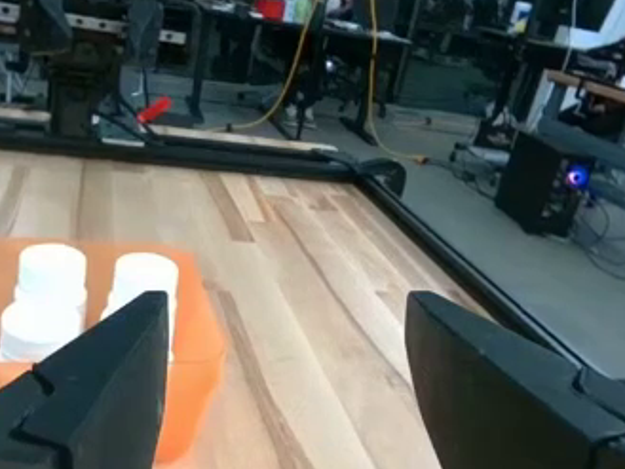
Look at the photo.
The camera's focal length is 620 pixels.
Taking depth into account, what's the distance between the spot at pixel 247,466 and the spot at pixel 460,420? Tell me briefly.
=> approx 26.1 cm
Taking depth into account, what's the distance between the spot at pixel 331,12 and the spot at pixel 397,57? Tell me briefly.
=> approx 71.8 cm
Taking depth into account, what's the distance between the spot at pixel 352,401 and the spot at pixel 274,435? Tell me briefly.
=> approx 6.6 cm
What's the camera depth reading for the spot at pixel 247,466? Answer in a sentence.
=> It's about 32.6 cm away.
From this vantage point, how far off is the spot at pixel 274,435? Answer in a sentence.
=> The spot at pixel 274,435 sits about 35.2 cm away.
